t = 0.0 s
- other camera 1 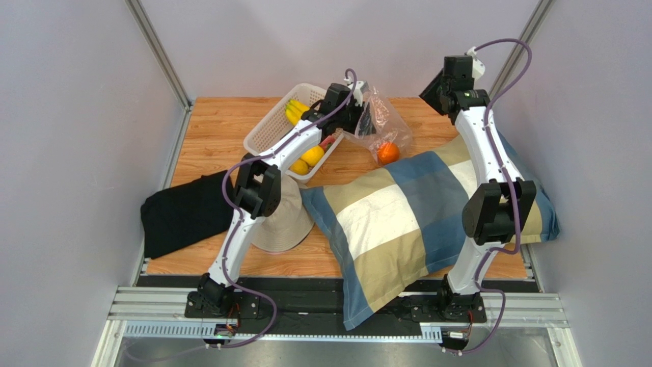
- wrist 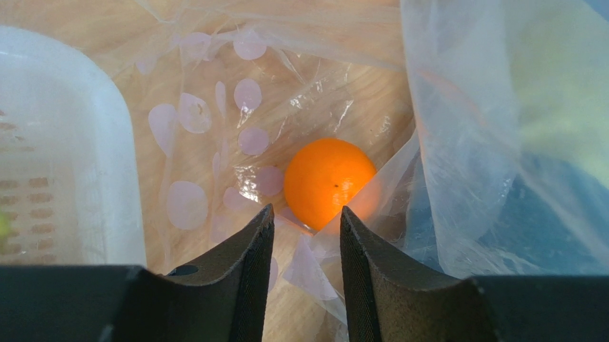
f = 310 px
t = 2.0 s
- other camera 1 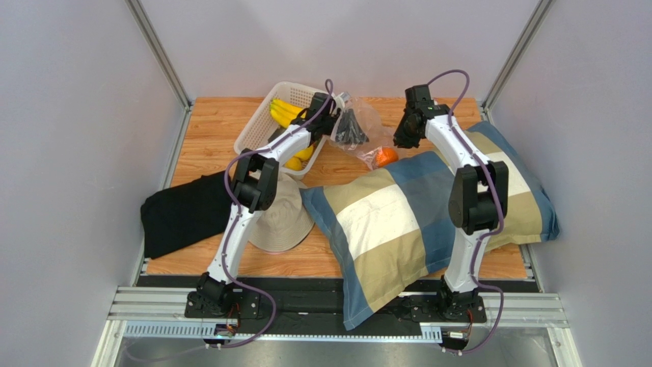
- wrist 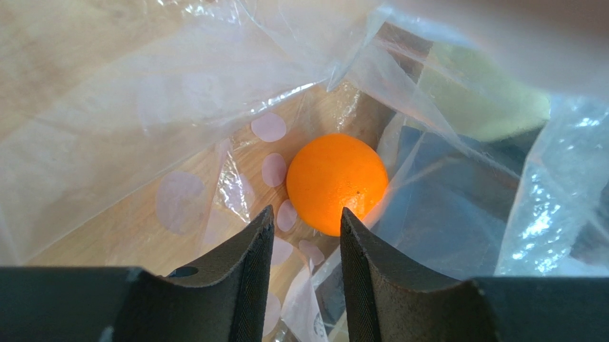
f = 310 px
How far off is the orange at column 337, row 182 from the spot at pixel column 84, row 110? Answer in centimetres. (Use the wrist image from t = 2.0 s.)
about 14.7 centimetres

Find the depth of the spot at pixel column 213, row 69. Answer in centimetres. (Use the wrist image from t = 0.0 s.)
about 25.1 centimetres

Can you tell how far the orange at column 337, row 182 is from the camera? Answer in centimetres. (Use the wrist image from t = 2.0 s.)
about 21.4 centimetres

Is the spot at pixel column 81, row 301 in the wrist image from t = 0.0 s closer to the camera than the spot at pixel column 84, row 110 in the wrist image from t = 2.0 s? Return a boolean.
true

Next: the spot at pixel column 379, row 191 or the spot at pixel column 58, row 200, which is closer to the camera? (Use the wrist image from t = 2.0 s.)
the spot at pixel column 58, row 200

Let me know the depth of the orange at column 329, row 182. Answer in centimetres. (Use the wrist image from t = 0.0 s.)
about 22.1 centimetres

